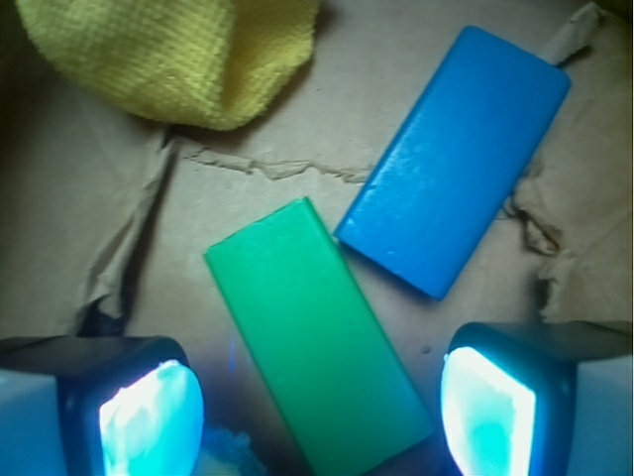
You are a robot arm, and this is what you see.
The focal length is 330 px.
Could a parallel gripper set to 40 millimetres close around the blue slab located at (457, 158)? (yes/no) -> Yes
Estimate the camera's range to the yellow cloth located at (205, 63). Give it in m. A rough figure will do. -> About 0.08 metres
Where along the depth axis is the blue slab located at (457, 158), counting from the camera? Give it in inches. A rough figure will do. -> About 3 inches
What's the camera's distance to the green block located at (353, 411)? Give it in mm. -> About 70 millimetres
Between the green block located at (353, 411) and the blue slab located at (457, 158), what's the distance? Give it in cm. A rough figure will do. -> About 6 centimetres
